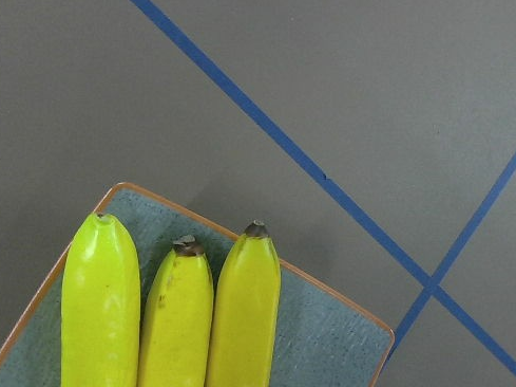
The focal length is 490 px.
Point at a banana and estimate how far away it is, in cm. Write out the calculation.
Location: (249, 283)
Edges: (213, 327), (273, 334)
Span in the image = √((273 - 213)² + (334 - 327)²) = 60 px
Real span ≈ 3.5 cm
Distance = focal length × real span / span in the image = 490 × 3.5 / 60 = 28.6 cm
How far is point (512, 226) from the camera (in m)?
0.45
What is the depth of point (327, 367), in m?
0.32
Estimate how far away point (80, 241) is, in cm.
24.6
